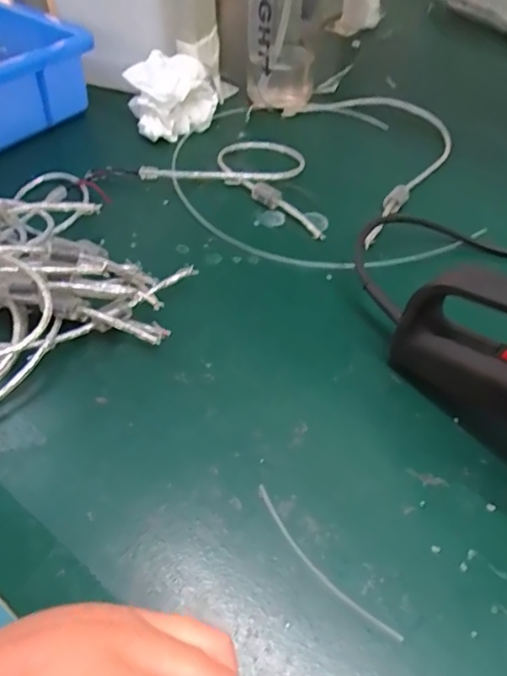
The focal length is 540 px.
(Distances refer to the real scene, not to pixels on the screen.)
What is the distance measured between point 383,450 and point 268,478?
0.249ft

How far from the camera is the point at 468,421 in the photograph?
35.8 centimetres

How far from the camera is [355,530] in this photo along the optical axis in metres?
0.310

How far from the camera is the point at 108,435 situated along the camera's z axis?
1.122 feet

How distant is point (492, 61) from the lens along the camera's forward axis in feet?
2.362

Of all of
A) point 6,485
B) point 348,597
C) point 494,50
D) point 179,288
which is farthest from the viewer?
point 494,50

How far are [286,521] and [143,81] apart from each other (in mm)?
446

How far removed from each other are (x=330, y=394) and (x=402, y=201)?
0.225 m

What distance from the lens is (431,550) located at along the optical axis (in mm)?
304

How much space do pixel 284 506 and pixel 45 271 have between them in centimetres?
21.8

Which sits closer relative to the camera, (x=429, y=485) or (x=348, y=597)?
(x=348, y=597)

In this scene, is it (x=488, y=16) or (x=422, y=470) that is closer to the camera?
(x=422, y=470)

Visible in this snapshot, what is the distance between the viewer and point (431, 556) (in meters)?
0.303

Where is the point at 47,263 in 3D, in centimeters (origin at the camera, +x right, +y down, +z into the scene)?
(-14.0, -5.1, 36.7)

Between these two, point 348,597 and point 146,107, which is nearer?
point 348,597

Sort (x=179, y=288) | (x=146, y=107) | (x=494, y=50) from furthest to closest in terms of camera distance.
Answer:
(x=494, y=50)
(x=146, y=107)
(x=179, y=288)

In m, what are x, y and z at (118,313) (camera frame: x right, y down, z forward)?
(-0.097, -0.017, 0.387)

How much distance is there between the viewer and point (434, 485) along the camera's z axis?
330 millimetres

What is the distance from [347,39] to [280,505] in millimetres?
679

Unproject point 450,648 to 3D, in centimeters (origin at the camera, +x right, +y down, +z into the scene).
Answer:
(9.9, 15.7, 27.3)

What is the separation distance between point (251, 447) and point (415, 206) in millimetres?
289

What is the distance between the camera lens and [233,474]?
0.329 m

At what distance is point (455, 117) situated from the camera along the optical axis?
0.618m
